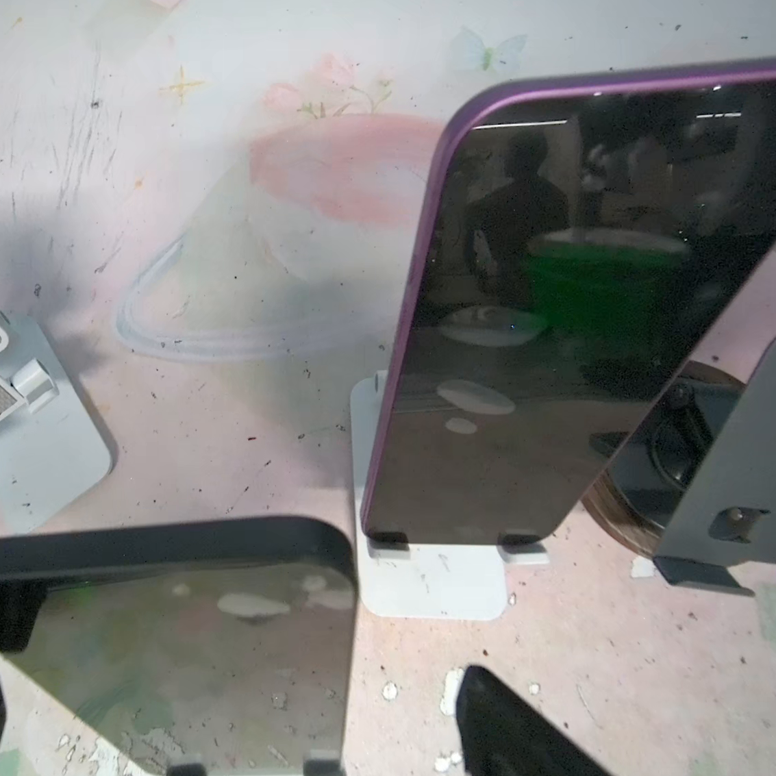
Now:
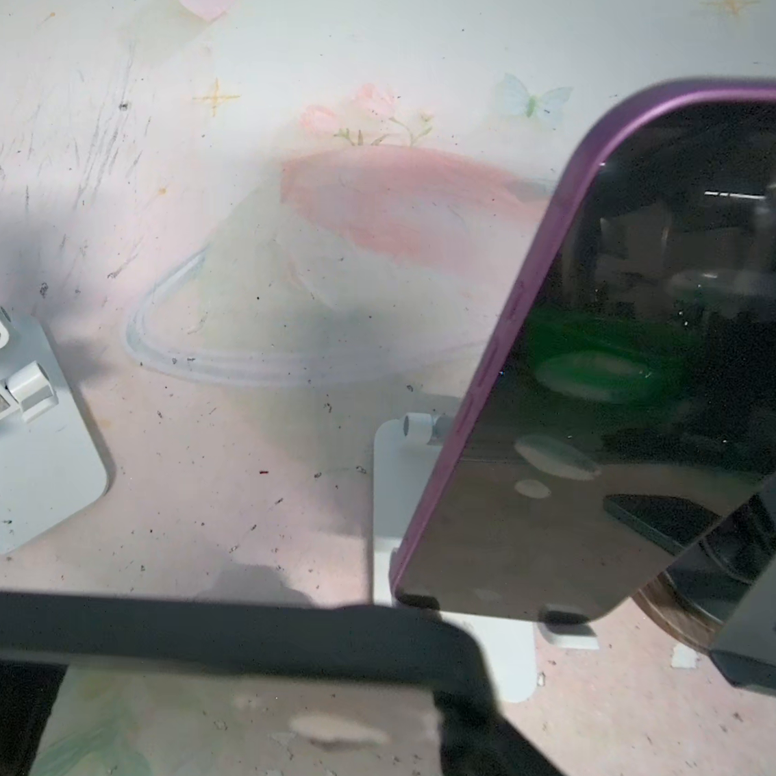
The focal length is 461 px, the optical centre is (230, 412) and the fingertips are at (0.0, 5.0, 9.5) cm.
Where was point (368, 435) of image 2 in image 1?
[345, 396]
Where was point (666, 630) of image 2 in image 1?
[625, 545]
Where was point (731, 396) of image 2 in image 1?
[604, 331]
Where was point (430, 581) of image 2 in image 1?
[397, 519]
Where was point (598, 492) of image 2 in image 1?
[518, 424]
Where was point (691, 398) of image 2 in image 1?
[572, 336]
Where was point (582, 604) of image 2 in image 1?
[535, 526]
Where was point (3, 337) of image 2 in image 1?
[4, 340]
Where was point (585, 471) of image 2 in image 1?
[502, 407]
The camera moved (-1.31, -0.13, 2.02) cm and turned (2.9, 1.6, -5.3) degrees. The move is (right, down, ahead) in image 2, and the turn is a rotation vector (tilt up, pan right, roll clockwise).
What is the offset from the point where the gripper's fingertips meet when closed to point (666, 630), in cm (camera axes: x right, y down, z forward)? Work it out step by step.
Match in image 1: (625, 545)
Lens distortion: small
Corrected for the turn = (625, 545) rotated by (-2.9, -1.6, 5.3) degrees = (595, 603)
Disparity in x = 595 - 666 = -71 px
Pixels from centre = 595 - 230 = 365 px
Depth = (focal length × move right - pixels from centre × move ahead) / disparity = (461 × (-1.31) - 365 × 2.02) / (-71) = (-603.91 - 737.3) / (-71) = -1341.21 / (-71) = 18.9 cm
Right of the camera ≈ 18.0 cm
Down from the camera ≈ 8.3 cm
Offset = (right, down, depth) - fingertips = (18.0, 8.3, 18.9) - (0.0, 5.0, 9.5) = (18.0, 3.3, 9.4) cm
Between the fingers? no
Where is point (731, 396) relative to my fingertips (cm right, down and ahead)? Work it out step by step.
Match in image 1: (604, 331)
Lens distortion: small
Corrected for the turn = (604, 331) rotated by (-2.9, -1.6, 5.3) degrees = (586, 390)
Disparity in x = 586 - 731 = -145 px
Pixels from centre = 586 - 230 = 356 px
Depth = (focal length × move right - pixels from centre × move ahead) / disparity = (461 × (-1.31) - 356 × 2.02) / (-145) = (-603.91 - 719.12) / (-145) = -1323.03 / (-145) = 9.1 cm
Right of the camera = (x - centre x) × depth / focal length = (731 - 230) × 9.1 / 461 = 9.9 cm
Down from the camera = (y - centre y) × depth / focal length = (396 - 412) × 9.1 / 461 = -0.3 cm
Offset = (right, down, depth) - fingertips = (9.9, -0.3, 9.1) - (0.0, 5.0, 9.5) = (9.9, -5.3, -0.4) cm
Between the fingers? no
